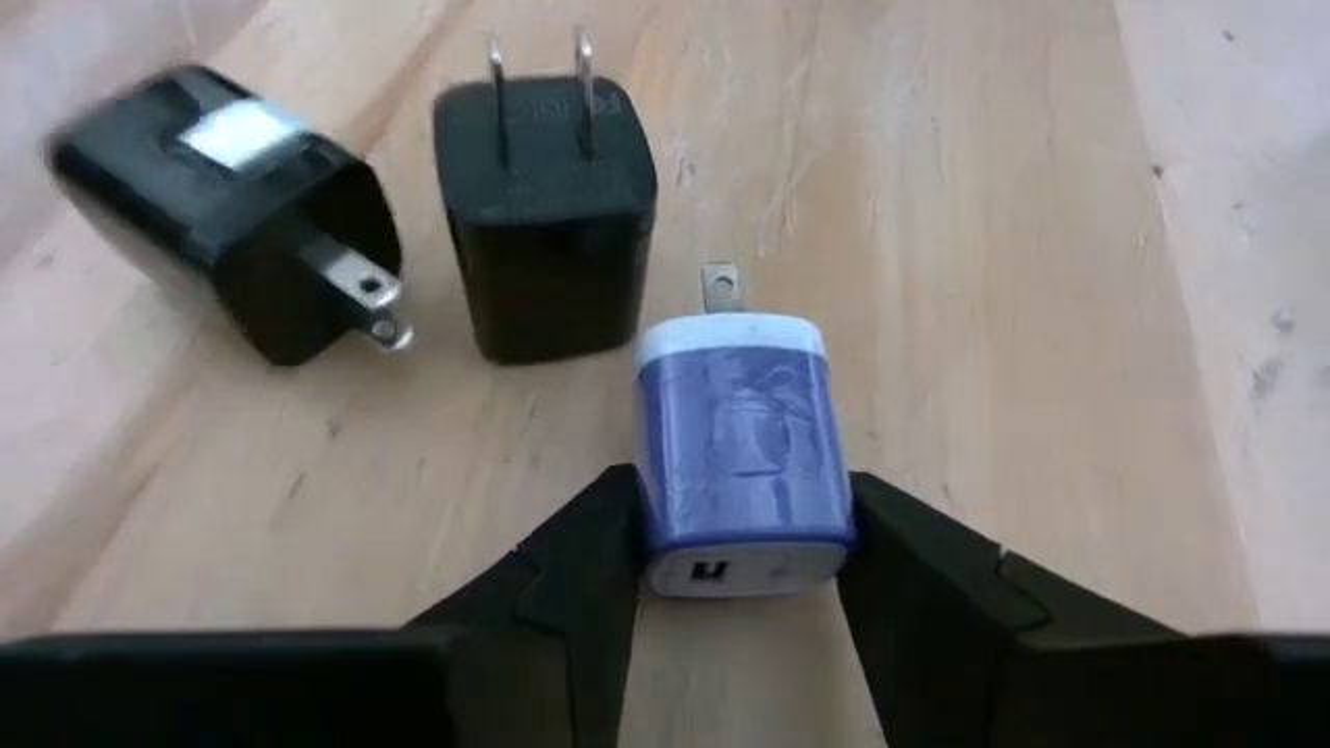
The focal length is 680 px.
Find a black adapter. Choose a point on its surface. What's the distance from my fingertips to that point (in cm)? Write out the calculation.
Where the fingertips would meet: pixel (730, 497), depth ≈ 10.9 cm
Black adapter: pixel (543, 152), depth ≈ 10.1 cm
Ahead = object depth − fingertip depth = 10.1 − 10.9 = -0.8 cm
Right of the fingertips ≈ -2.9 cm
Down from the fingertips ≈ -5.3 cm
Distance = √(ahead² + right² + down²) = √((-0.8)² + (-2.9)² + (-5.3)²) = 6.1 cm
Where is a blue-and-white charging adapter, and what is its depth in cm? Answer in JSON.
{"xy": [740, 464], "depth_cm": 8.9}
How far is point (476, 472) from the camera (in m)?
0.114
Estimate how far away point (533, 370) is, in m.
0.125
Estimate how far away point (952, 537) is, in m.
0.078
